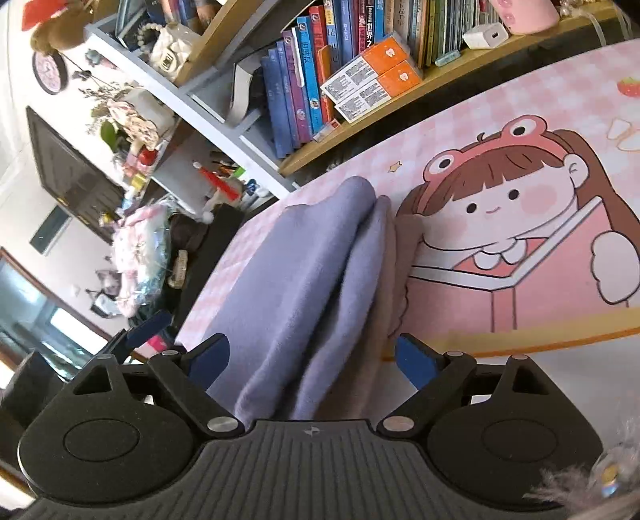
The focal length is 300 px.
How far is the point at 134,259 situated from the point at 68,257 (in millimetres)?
2151

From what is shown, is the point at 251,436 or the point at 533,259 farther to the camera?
the point at 533,259

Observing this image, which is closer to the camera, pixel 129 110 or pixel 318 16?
pixel 318 16

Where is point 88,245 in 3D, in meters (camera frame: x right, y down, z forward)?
(-2.003, -0.193, 2.157)

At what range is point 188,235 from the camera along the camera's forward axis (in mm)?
697

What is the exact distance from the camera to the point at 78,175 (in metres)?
1.47

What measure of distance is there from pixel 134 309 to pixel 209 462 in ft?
2.60

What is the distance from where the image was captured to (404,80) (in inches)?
13.79

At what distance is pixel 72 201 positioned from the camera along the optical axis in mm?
1867

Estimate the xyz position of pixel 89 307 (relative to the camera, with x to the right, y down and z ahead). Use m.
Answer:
(-1.941, 0.362, 2.099)

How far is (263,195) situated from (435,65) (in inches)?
19.59

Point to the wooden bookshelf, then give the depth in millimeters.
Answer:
[364,124], 427 millimeters

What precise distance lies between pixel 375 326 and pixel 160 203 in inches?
28.82

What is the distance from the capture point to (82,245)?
83.56 inches

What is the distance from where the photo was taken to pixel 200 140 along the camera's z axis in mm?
943

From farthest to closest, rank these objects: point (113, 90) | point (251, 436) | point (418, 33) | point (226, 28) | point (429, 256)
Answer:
point (113, 90) > point (226, 28) > point (418, 33) > point (429, 256) > point (251, 436)

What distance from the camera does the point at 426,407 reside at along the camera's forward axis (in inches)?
2.37

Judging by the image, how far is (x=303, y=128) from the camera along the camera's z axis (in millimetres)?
546

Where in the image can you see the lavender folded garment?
[304, 280]

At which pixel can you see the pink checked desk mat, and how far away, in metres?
[520,120], 0.209 metres
